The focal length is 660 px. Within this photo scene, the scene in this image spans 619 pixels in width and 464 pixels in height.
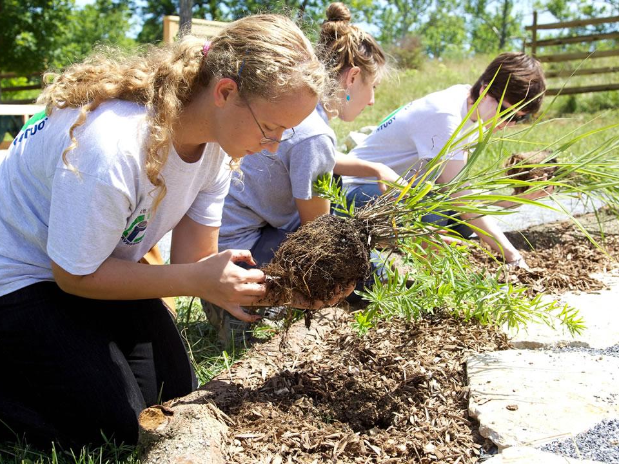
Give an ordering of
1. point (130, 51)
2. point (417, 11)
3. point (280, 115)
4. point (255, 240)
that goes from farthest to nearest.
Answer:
point (417, 11) > point (255, 240) > point (130, 51) > point (280, 115)

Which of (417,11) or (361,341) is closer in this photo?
(361,341)

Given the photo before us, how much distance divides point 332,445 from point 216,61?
1137 mm

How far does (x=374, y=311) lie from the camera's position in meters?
2.16

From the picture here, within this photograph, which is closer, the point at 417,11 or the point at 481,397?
the point at 481,397

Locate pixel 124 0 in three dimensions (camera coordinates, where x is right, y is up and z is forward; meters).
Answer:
(-4.62, 5.76, 16.26)

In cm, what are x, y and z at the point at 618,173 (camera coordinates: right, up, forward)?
(125, 24, 270)

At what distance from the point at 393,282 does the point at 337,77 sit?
41.8 inches

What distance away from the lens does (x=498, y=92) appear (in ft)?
10.5

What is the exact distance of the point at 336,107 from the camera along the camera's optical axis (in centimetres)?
289

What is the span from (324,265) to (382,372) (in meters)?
0.47

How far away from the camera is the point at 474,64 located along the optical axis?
19669mm

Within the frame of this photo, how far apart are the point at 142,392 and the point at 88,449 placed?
324 millimetres

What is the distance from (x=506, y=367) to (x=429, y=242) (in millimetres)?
466

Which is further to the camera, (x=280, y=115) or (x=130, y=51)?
(x=130, y=51)

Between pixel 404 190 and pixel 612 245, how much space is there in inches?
82.4

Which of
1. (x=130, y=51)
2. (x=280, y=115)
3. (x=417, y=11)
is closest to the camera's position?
(x=280, y=115)

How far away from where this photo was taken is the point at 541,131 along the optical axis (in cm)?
839

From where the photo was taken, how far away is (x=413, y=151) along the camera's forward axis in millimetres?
3400

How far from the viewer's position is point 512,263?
3.17m

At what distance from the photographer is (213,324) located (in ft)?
9.09

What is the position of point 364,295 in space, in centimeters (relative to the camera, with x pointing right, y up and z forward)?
(18, -21, 220)

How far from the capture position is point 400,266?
3.15 meters
